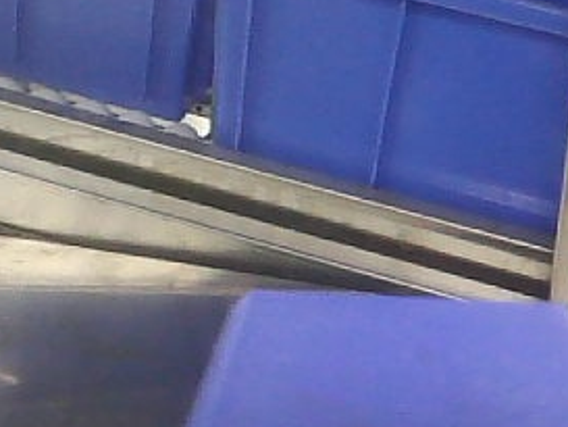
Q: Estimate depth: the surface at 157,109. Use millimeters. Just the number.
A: 793
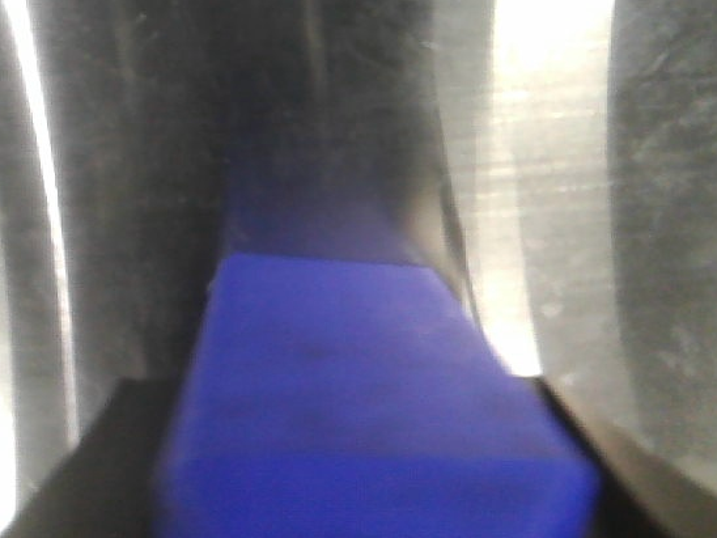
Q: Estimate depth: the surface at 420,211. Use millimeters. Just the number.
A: 132
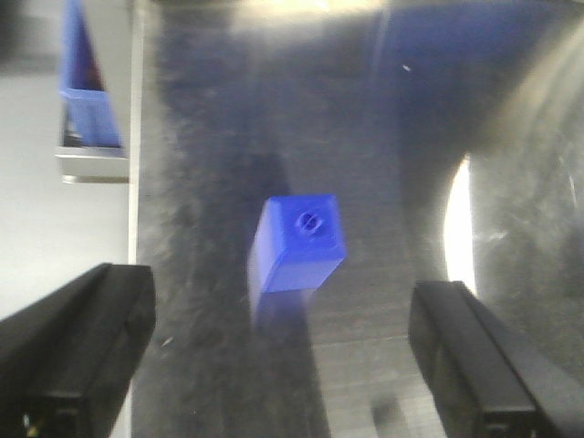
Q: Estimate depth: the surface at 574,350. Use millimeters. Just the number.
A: 344
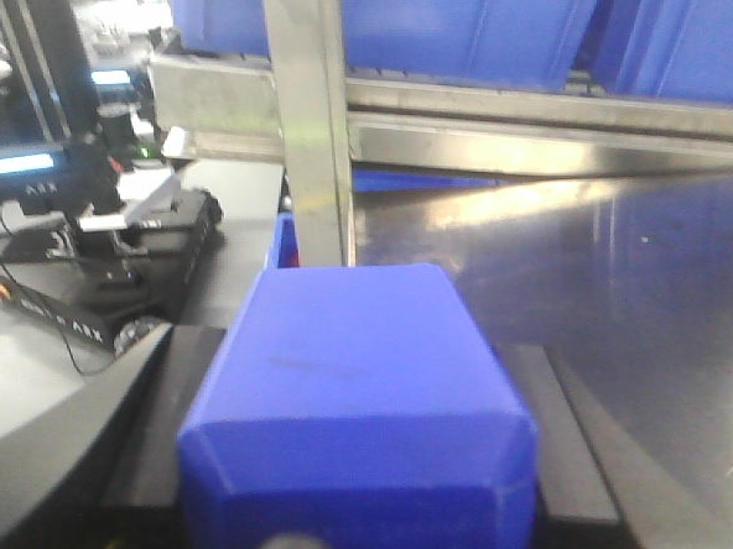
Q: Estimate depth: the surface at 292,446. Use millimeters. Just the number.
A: 71
